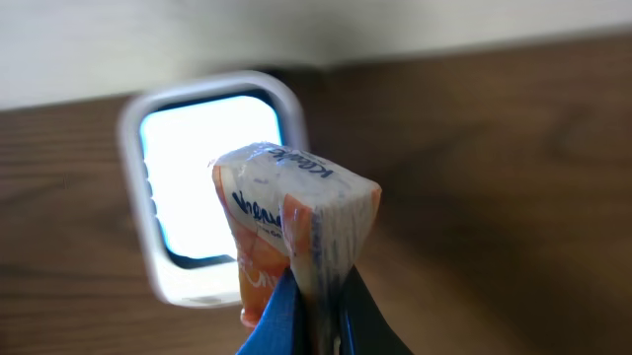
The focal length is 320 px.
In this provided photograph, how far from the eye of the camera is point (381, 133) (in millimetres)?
244

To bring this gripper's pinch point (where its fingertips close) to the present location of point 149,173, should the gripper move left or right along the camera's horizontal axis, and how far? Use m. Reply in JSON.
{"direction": "left", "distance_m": 0.079}

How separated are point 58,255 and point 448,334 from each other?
10.83 inches

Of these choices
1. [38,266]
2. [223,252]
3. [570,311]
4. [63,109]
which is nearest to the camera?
[223,252]

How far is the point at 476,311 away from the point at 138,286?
228 millimetres

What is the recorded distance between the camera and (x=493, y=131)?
9.51 inches

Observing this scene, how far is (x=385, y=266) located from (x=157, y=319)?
0.519 feet

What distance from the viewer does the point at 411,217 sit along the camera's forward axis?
226 mm

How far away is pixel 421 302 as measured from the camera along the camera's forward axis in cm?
21.1

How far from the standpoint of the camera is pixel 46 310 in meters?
0.218

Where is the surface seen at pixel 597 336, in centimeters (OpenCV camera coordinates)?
(18.0, 10.2, 20.2)

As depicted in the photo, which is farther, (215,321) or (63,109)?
(63,109)

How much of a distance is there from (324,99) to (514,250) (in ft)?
0.574

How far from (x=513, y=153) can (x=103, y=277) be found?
0.310 metres

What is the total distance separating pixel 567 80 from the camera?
0.250 meters

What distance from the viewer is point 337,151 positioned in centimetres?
24.2

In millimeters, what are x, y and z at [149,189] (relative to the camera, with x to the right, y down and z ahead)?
(-80, 7, 156)

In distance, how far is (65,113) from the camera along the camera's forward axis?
0.844 ft

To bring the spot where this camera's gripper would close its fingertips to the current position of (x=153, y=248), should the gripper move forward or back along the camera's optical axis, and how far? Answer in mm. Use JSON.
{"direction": "forward", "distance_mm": 60}

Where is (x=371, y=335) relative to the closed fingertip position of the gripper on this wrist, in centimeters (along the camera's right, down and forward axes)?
(1.1, -0.5, -3.5)

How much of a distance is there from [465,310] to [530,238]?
0.068 meters

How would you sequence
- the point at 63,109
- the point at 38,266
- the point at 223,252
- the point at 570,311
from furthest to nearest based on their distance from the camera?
1. the point at 63,109
2. the point at 38,266
3. the point at 570,311
4. the point at 223,252

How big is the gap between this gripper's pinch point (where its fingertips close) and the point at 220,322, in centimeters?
14.7

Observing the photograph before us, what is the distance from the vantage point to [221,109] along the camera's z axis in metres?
0.156

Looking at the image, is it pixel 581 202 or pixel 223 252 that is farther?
pixel 581 202

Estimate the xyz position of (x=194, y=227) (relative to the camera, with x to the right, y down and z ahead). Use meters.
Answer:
(-0.058, 0.025, 0.156)

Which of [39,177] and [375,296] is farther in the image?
[39,177]
